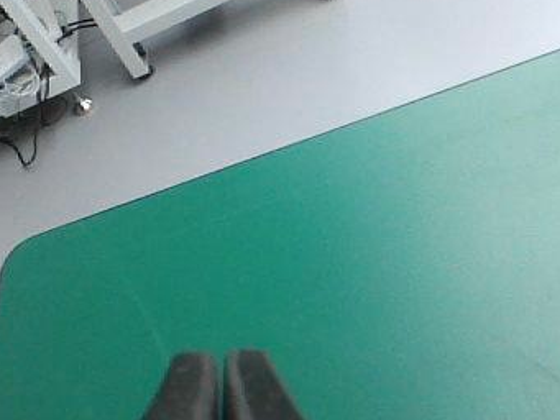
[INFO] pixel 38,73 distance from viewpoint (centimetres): 226.4
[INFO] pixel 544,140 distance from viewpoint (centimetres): 57.9
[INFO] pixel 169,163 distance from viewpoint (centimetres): 205.3
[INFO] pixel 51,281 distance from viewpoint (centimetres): 67.3
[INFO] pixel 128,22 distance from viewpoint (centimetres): 226.5
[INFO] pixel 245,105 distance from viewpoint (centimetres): 208.4
